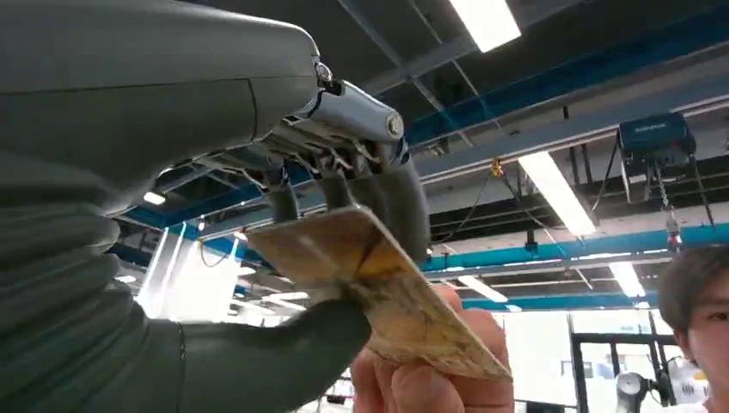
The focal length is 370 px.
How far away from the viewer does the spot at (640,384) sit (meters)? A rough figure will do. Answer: Around 1.4 meters.
